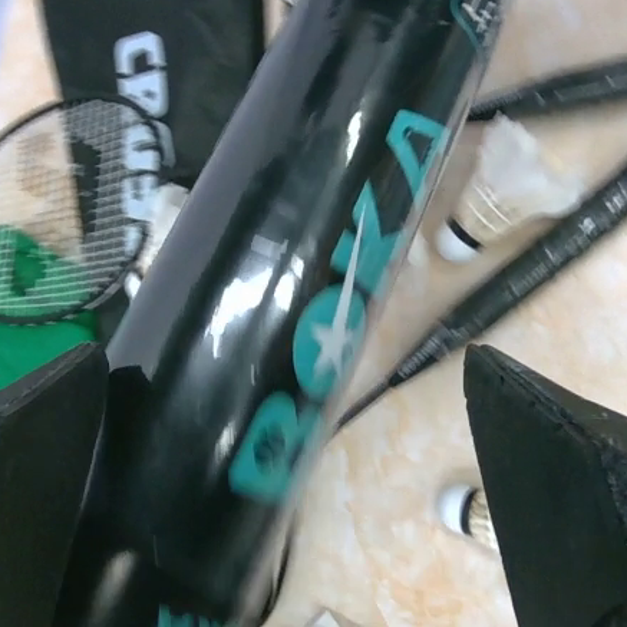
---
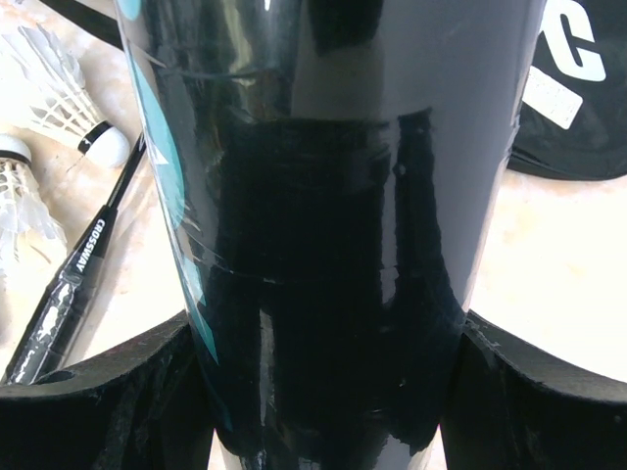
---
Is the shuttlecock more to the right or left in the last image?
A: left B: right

A

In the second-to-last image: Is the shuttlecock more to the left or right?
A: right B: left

A

